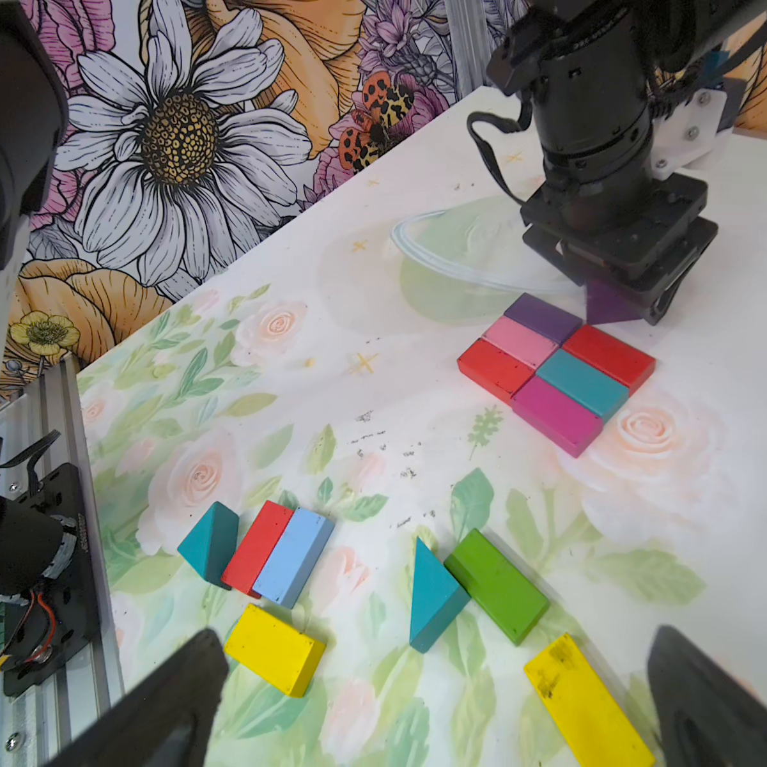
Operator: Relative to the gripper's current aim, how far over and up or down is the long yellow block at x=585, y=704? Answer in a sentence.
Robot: The gripper is lined up with the long yellow block at x=585, y=704 once it moves 7.3 cm to the right and 12.9 cm down.
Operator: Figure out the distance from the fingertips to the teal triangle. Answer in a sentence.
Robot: The gap between the jaw tips and the teal triangle is about 15.7 cm.
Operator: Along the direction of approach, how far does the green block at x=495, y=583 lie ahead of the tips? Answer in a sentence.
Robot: Projected onto the approach axis, the distance from the fingertips to the green block at x=495, y=583 comes to 11.8 cm.
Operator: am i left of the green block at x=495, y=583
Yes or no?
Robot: Yes
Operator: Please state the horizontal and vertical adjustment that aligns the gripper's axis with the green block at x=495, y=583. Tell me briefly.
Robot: Move 3.4 cm to the right and 11.4 cm down.
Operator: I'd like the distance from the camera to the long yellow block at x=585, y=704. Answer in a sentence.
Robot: In this image, the depth of the long yellow block at x=585, y=704 is roughly 20.9 cm.
